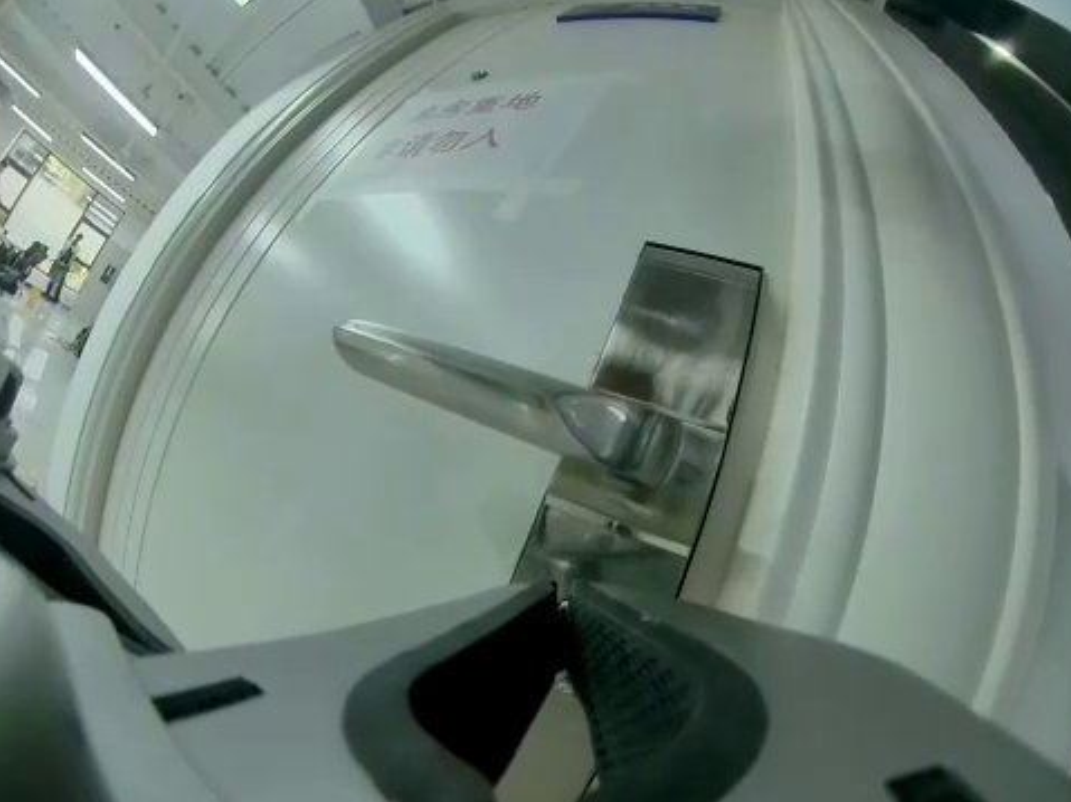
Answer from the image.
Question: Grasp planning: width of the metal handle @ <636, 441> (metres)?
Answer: Somewhere near 0.020 metres.

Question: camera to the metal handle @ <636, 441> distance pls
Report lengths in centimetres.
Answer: Roughly 9.2 centimetres.

